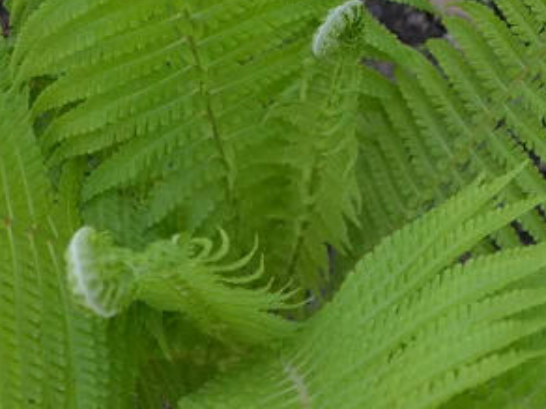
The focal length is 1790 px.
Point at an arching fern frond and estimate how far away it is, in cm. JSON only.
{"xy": [543, 42], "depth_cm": 76.5}
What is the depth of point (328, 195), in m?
0.762
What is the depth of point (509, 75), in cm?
77.6
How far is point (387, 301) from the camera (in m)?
0.685
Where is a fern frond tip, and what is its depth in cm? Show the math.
Location: (94, 275)
Edge pixels: (77, 232), (111, 316)
Size in the image = √((111 − 77)² + (316 − 232)²) = 91 px
Actual size ≈ 3.1 cm
Distance = focal length × actual size ÷ size in the image = 1790 × 3.1 ÷ 91 = 61.0 cm
